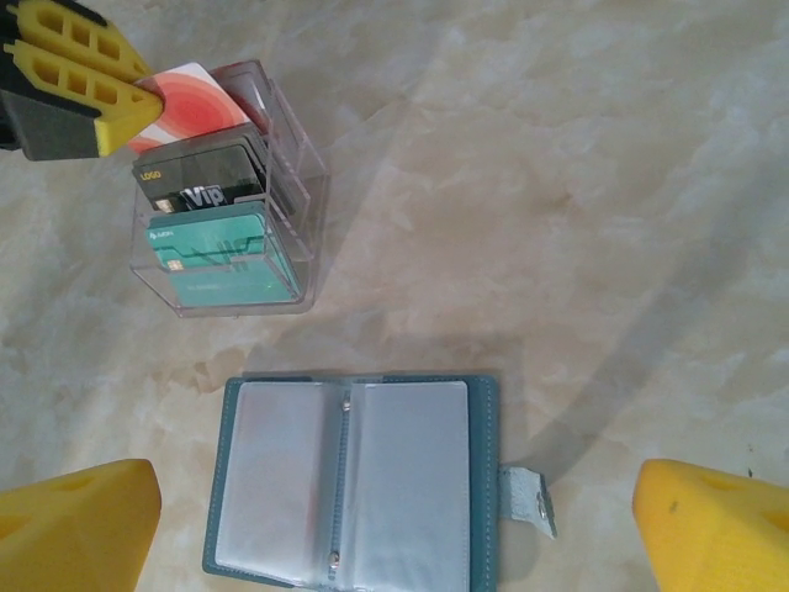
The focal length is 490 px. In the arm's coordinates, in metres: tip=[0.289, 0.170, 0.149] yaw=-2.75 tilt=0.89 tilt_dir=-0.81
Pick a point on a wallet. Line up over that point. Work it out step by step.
Wallet: at (358, 484)
Spot straight below the gripper: (524, 482)
Error right in the picture: about -0.077 m
Error up in the picture: about -0.001 m
Picture right, in the arm's axes = (cos(yaw), sin(yaw)) = (cos(-2.75), sin(-2.75)) = (-0.924, -0.382)
Picture up, in the arm's axes = (-sin(yaw), cos(yaw)) = (0.382, -0.924)
Move = error right * picture right + error up * picture up = -0.077 * (-0.924, -0.382) + (-0.001) * (0.382, -0.924) = (0.071, 0.030) m
Target = tip + move = (0.289, 0.170) + (0.071, 0.030) = (0.360, 0.200) m
Distance to move = sqrt(0.071^2 + 0.030^2) = 0.077 m
Lined up before the move (within 0.02 m)? 0.077 >= 0.02, so no
